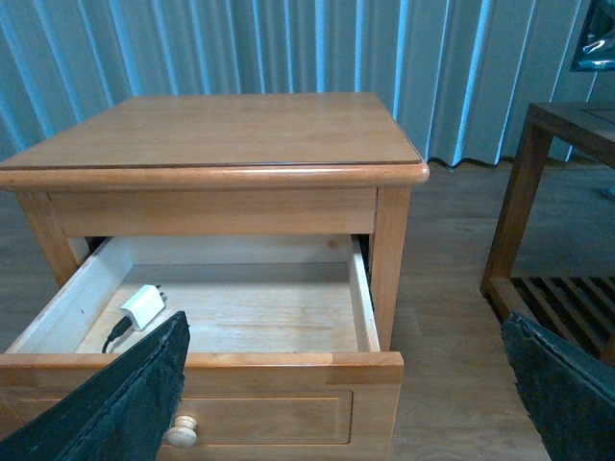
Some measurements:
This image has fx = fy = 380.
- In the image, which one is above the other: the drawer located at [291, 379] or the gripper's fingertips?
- The gripper's fingertips appear above the drawer located at [291, 379] in the image.
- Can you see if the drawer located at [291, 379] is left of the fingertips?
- Yes
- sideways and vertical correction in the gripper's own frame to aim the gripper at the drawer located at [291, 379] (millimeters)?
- The alignment correction needed for the drawer located at [291, 379] in the end effector's frame is 21 mm to the left and 179 mm down.
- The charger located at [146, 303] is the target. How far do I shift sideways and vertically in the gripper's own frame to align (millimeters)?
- The sideways and vertical offset from the gripper's axis to the charger located at [146, 303] is 208 mm to the left and 238 mm down.
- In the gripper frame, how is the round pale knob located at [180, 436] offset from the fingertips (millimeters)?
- Shift 113 mm to the left, 227 mm down and 109 mm forward.
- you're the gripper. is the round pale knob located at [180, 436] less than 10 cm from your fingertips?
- No
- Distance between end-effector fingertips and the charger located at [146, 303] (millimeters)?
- That's about 428 mm.
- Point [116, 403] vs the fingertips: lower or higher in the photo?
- In the photo, point [116, 403] appears lower than the fingertips.
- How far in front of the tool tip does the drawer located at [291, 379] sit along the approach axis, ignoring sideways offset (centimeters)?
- The drawer located at [291, 379]: 12.7 cm.
